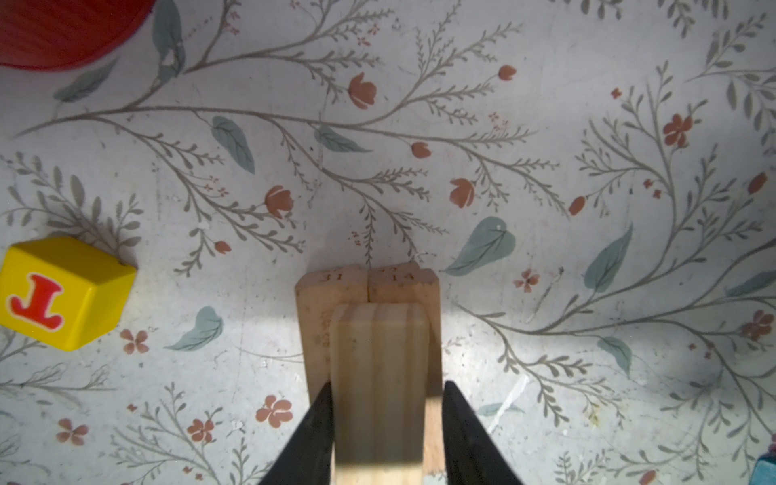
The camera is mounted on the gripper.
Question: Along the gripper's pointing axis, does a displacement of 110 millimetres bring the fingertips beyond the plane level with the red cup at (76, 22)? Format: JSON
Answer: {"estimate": true}

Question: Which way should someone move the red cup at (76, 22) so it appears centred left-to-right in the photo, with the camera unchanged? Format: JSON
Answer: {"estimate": "right"}

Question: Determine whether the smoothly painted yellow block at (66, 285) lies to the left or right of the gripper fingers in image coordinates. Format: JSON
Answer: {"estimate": "left"}

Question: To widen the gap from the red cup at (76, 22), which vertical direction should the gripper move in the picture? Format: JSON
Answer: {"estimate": "down"}

